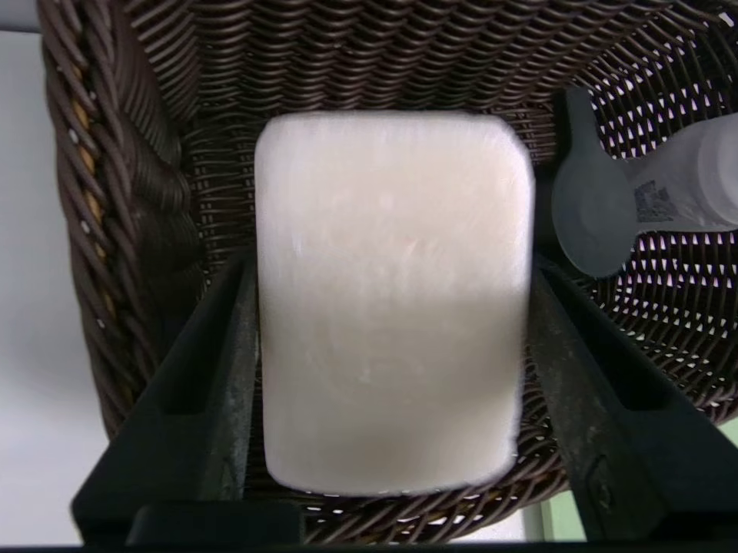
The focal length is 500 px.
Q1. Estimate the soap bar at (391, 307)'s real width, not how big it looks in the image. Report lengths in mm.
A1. roughly 79 mm

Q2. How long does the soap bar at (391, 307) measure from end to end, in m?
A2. around 0.112 m

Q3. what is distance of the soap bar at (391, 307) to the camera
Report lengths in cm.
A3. Approximately 14.1 cm.

